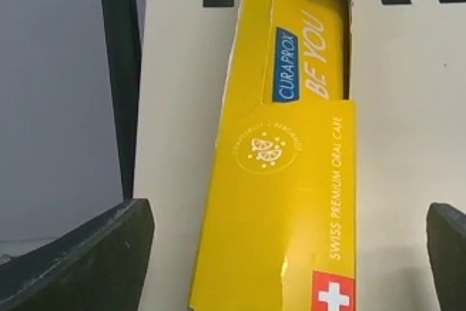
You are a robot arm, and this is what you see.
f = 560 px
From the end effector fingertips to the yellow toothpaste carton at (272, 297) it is 4 centimeters.
